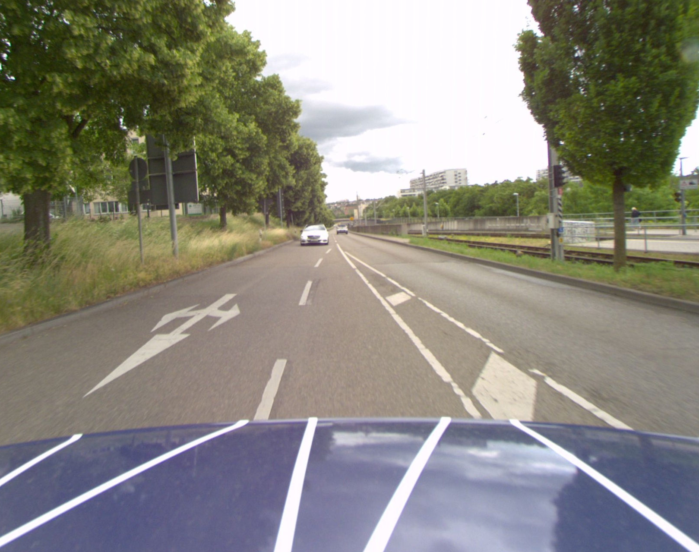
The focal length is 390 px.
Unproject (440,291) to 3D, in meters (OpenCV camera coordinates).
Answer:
(1.96, 0.29, 9.10)

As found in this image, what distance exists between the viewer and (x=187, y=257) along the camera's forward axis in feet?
43.7

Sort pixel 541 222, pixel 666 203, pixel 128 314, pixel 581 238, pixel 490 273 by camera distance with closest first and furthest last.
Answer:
pixel 128 314 → pixel 490 273 → pixel 581 238 → pixel 541 222 → pixel 666 203

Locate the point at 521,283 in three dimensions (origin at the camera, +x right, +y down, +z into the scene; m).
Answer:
(4.02, 0.13, 9.91)

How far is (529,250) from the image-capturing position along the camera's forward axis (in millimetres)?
21201

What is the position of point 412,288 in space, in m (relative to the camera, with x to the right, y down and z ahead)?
(1.40, 0.26, 9.50)

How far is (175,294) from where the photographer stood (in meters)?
9.23

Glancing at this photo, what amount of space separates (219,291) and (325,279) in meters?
3.13

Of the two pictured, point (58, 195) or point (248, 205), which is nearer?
point (58, 195)

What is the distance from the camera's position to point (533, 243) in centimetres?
2556

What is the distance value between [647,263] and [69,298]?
1697 cm

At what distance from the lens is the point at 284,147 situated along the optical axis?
23.7m

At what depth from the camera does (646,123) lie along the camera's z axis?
8.21 m

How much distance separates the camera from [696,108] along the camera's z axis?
27.6ft

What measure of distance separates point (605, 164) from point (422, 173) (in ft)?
119

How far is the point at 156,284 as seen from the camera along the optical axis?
9.52 m

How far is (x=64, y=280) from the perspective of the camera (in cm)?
751

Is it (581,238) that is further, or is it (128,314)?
(581,238)

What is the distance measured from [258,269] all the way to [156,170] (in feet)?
17.0

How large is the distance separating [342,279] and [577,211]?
38098 mm

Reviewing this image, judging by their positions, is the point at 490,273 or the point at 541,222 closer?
the point at 490,273

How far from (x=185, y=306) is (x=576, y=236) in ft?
73.6

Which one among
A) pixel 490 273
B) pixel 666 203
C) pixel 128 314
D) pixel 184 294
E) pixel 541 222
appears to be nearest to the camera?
pixel 128 314
